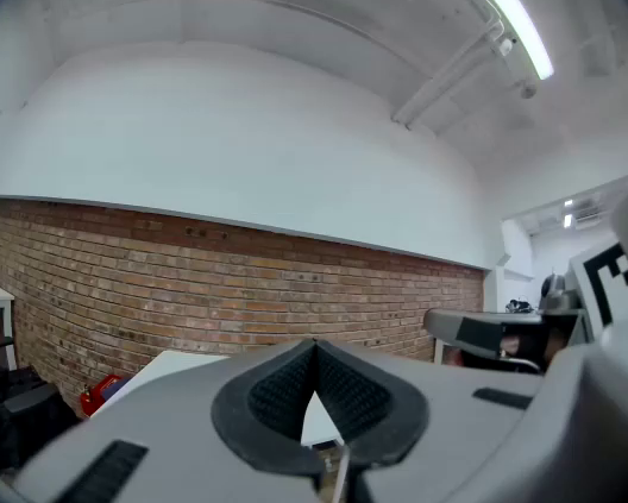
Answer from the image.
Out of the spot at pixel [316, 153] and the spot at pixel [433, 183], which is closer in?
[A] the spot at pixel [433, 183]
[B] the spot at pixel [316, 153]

B

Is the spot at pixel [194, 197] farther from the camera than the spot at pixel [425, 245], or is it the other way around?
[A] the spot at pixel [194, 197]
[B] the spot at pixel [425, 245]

B

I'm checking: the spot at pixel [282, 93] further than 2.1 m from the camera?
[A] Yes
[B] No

B

